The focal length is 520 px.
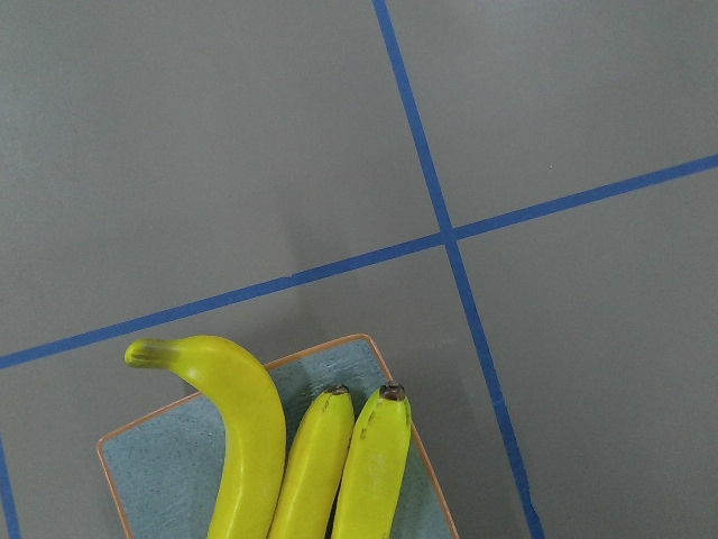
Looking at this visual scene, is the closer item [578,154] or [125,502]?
[125,502]

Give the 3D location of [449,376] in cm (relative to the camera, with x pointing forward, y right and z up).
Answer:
(41.7, 7.2, -8.4)

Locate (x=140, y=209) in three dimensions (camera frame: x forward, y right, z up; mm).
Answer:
(440, -184, 53)

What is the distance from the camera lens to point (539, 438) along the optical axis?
16.15 inches

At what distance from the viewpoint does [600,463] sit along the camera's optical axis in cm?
40.6

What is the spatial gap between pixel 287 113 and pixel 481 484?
341 mm

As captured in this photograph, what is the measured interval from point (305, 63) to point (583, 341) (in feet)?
1.07

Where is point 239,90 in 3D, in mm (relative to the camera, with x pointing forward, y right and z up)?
(445, -102, 155)

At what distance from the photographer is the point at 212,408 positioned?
36.7 cm

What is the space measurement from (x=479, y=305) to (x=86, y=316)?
12.80 inches

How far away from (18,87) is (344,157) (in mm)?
295

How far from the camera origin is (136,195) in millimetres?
441

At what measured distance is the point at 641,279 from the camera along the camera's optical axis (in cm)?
41.7

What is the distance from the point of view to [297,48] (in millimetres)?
445

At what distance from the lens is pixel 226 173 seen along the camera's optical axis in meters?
0.44

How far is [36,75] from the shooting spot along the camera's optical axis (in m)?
0.45

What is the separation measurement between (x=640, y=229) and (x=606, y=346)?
0.10 m

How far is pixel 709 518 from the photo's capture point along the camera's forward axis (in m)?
0.40

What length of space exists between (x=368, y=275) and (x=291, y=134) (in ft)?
0.45

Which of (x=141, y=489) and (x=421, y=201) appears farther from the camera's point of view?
(x=421, y=201)

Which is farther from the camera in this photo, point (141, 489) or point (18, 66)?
point (18, 66)

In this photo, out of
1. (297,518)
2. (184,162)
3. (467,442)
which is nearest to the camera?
(297,518)

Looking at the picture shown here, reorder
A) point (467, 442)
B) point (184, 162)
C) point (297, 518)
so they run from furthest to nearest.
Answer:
point (184, 162) → point (467, 442) → point (297, 518)
